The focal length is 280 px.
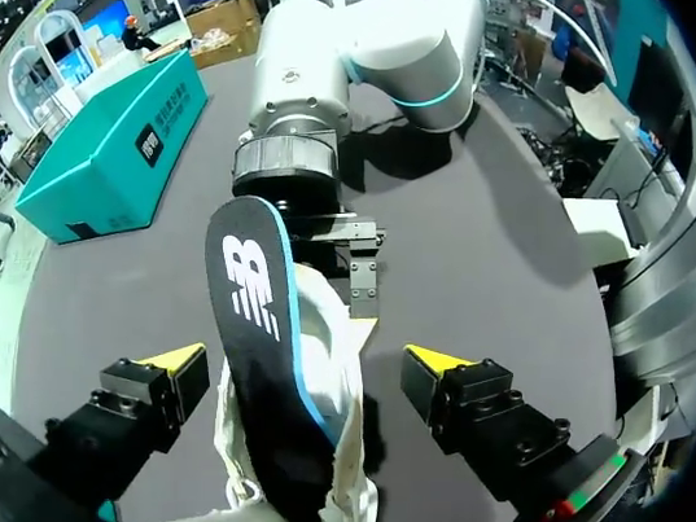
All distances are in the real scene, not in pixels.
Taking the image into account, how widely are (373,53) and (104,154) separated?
12.66 inches

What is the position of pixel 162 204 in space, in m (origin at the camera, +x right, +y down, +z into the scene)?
(-0.275, -0.085, 0.337)

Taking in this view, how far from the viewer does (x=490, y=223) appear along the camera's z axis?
30.1 centimetres

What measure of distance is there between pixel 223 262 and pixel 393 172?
0.864 ft

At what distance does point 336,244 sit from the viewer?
215mm

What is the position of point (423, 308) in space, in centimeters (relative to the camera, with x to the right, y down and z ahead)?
(7.4, 4.7, 25.9)

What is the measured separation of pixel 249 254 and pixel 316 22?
0.242 meters

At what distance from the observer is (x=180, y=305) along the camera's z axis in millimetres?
264

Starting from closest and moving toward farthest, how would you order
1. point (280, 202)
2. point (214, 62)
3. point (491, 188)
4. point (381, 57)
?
point (280, 202) → point (381, 57) → point (491, 188) → point (214, 62)

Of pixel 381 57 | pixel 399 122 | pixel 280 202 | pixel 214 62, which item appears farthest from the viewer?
pixel 214 62

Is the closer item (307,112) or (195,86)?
(307,112)

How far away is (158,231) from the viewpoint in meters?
0.314

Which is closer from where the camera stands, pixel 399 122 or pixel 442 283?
pixel 442 283

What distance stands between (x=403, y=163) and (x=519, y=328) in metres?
0.250

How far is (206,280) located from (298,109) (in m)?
0.206

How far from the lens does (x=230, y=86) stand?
1.662ft

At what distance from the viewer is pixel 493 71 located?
198.1 centimetres

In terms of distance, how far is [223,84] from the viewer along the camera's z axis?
1.691ft

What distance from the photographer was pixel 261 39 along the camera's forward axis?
212mm

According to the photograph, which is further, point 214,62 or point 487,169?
point 214,62

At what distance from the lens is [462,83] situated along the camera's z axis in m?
0.232

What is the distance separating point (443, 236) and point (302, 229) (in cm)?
17.0

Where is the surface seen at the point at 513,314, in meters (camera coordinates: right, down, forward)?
(0.177, 0.057, 0.249)
